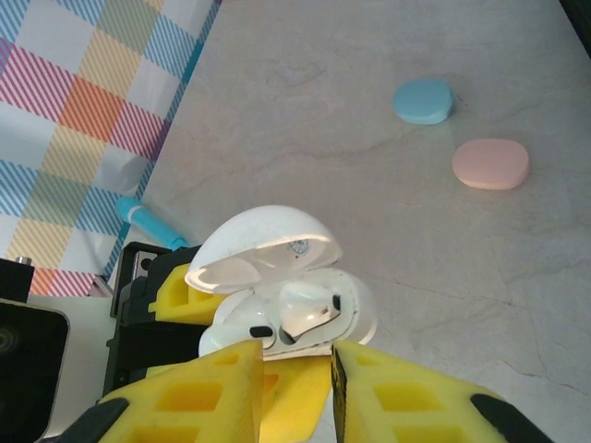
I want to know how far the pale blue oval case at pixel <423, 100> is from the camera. Its depth is about 35.6 cm.
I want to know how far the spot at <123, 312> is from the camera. Its depth is about 14.4 cm.
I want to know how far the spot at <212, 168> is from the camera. Its depth is about 58.2 cm.
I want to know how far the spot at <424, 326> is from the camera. Its depth is about 33.2 cm.
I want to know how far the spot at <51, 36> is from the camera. Its depth is about 57.0 cm.
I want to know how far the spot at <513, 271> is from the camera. Its depth is about 29.8 cm.
